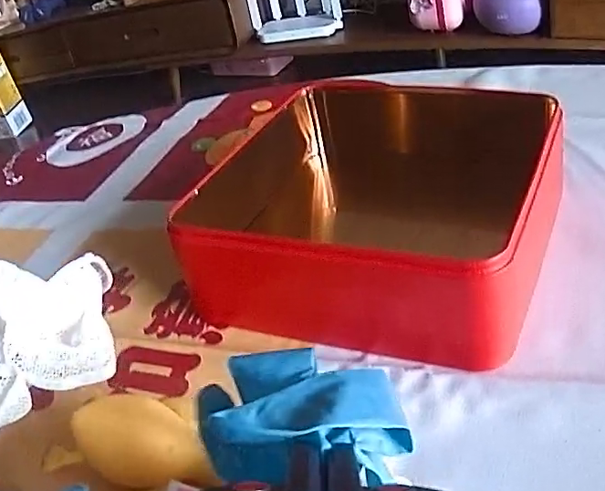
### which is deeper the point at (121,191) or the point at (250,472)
the point at (121,191)

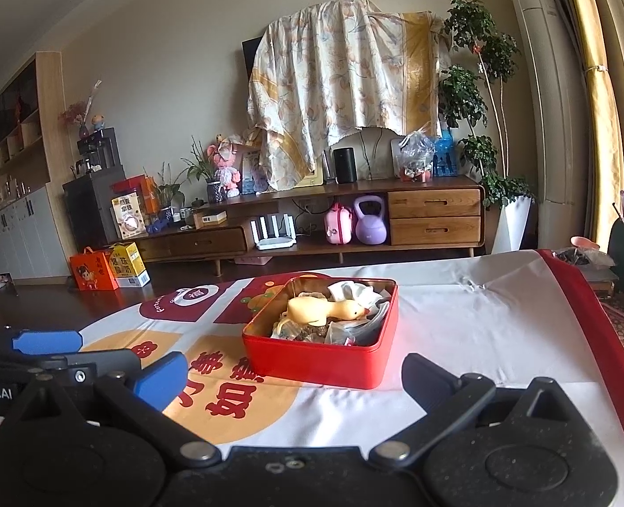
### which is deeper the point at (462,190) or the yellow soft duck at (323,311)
the point at (462,190)

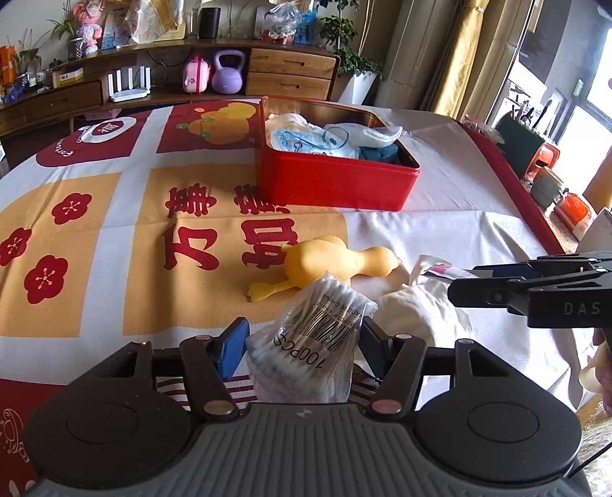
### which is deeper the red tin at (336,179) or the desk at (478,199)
the desk

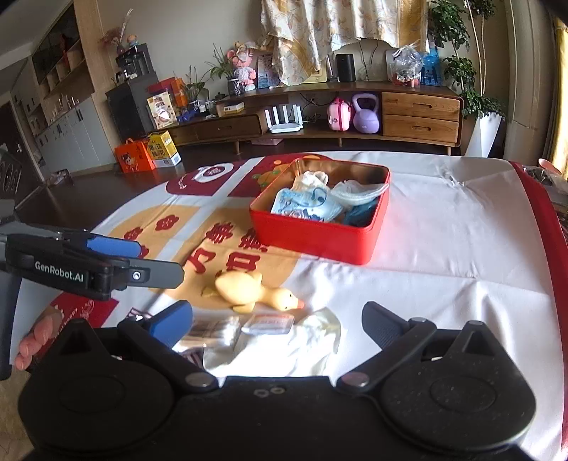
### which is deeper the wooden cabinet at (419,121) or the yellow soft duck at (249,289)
the wooden cabinet

